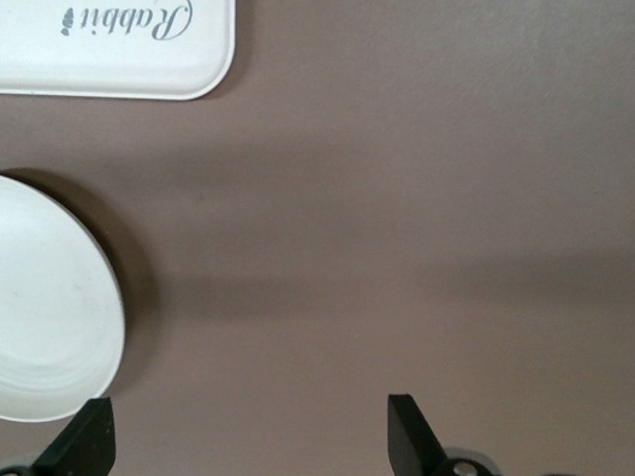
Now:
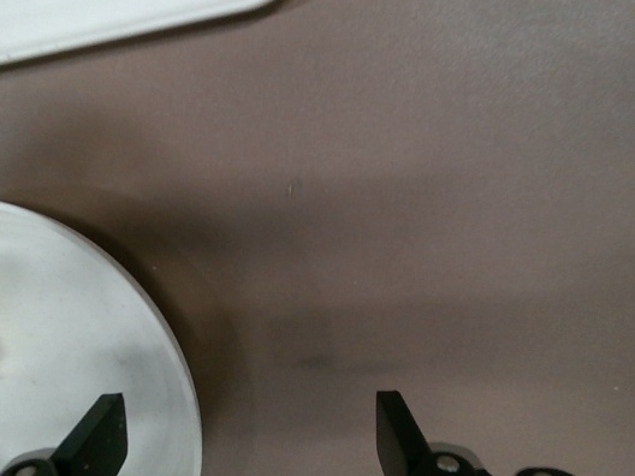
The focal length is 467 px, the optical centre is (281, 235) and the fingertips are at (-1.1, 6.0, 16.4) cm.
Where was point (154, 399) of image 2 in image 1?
[96, 313]
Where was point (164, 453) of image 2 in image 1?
[97, 346]
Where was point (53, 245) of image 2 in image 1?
[39, 210]
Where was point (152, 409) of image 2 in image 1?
[93, 318]
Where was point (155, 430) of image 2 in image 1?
[93, 331]
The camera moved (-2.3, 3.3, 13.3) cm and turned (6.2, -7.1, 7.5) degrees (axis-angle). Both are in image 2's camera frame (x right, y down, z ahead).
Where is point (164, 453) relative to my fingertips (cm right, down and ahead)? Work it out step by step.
Same point in image 1: (97, 346)
Lens distortion: small
Without the rotation = (97, 346) rotated by (-6.2, 7.1, -7.5) degrees = (175, 415)
Parallax in y = 415 - 453 = -38 px
Pixels from centre = 415 - 235 = 180 px
Depth = (focal length × move down - pixels from centre × move ahead) / parallax = (467 × 3.3 - 180 × 13.3) / (-38) = (1541.1 - 2394) / (-38) = -852.9 / (-38) = 22.4 cm
Right of the camera ≈ -5.7 cm
Down from the camera ≈ 10.6 cm
Offset = (right, down, depth) - fingertips = (-5.7, 10.6, 22.4) - (-1.1, 6.0, 16.4) = (-4.6, 4.6, 6.0) cm
Between the fingers? no
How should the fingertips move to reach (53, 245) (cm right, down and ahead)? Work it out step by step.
Same point in image 1: (39, 210)
Lens distortion: small
Without the rotation = (39, 210) rotated by (-6.2, 7.1, -7.5) degrees = (110, 287)
Parallax in x = 110 - 53 = 57 px
Pixels from centre = 110 - 281 = -171 px
Depth = (focal length × move right - pixels from centre × move ahead) / parallax = (467 × (-2.3) - (-171) × 13.3) / 57 = (-1074.1 - (-2274.3)) / 57 = 1200.2 / 57 = 21.1 cm
Right of the camera = (x - centre x) × depth / focal length = (53 - 281) × 21.1 / 467 = -10.3 cm
Down from the camera = (y - centre y) × depth / focal length = (245 - 235) × 21.1 / 467 = 0.5 cm
Offset = (right, down, depth) - fingertips = (-10.3, 0.5, 21.1) - (-1.1, 6.0, 16.4) = (-9.2, -5.5, 4.7) cm
Between the fingers? no
